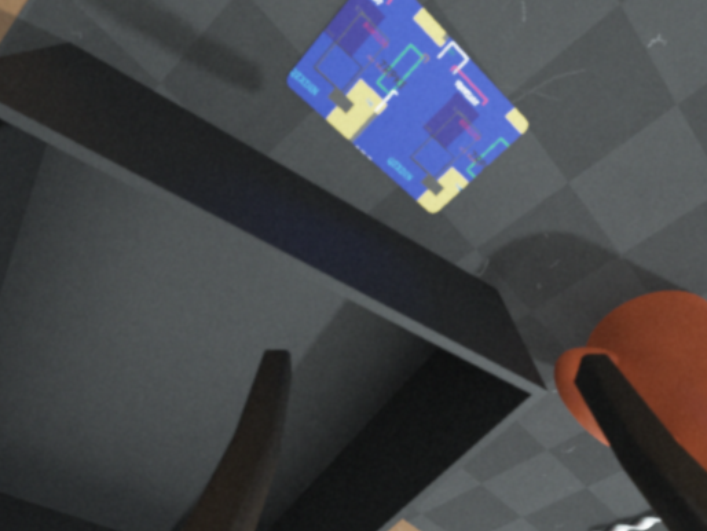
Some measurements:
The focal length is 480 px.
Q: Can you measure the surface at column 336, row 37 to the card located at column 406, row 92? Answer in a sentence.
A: I'd say 0.034 m.
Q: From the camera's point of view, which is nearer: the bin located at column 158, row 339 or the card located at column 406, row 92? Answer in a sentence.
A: It's the card.
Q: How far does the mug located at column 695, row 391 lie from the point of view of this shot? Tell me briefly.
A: Around 0.195 m.
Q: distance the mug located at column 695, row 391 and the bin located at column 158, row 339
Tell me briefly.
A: About 0.243 m.
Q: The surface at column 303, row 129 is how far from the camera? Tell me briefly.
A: About 0.198 m from the camera.
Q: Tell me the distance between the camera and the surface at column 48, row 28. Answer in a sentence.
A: Its depth is about 0.176 m.
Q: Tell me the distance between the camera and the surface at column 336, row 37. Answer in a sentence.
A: It's about 0.180 m away.
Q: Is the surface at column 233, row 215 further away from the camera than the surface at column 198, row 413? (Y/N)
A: N
